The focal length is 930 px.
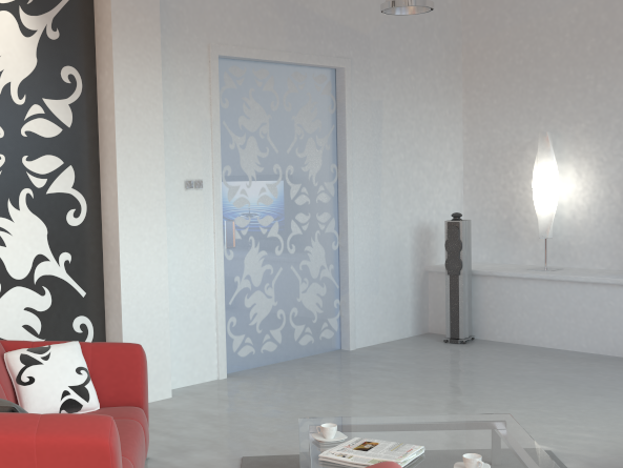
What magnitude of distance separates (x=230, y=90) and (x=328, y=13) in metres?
1.26

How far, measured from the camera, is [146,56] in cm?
633

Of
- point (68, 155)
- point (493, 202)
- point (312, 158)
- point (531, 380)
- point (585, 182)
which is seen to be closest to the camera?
point (68, 155)

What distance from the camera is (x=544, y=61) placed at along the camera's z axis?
8.74 meters

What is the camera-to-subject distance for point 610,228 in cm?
838

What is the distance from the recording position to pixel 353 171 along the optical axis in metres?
8.22

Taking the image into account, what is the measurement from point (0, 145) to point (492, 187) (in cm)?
505

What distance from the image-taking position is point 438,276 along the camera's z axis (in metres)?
8.97

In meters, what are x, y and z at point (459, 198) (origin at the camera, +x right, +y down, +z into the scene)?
(1.48, -0.36, 9.40)

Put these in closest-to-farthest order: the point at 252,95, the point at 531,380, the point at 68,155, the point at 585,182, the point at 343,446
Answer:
1. the point at 343,446
2. the point at 68,155
3. the point at 531,380
4. the point at 252,95
5. the point at 585,182

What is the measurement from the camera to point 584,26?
8.44m

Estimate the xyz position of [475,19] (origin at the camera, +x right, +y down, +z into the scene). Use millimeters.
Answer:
(1608, -2106, 9229)

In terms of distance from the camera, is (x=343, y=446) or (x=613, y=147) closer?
(x=343, y=446)

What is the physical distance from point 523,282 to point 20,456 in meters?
5.87

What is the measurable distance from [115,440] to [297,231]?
4.63 meters

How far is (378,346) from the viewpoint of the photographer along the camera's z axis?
8402 millimetres

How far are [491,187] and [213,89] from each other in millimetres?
3390

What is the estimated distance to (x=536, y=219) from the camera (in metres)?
8.89

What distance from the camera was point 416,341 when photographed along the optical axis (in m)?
8.64

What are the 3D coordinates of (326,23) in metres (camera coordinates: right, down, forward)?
(0.12, -1.78, 7.91)

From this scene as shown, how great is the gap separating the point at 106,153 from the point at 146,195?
0.39 m

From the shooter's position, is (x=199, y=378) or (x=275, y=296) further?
(x=275, y=296)

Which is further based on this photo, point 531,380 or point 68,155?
point 531,380
